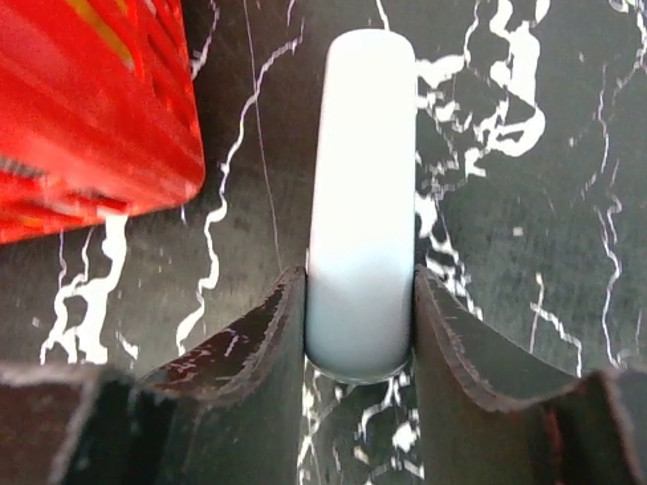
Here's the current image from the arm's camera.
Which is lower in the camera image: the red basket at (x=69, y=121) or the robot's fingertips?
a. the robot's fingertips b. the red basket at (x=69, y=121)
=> a. the robot's fingertips
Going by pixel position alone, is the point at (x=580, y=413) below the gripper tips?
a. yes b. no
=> a. yes
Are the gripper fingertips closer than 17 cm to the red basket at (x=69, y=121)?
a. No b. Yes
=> b. Yes
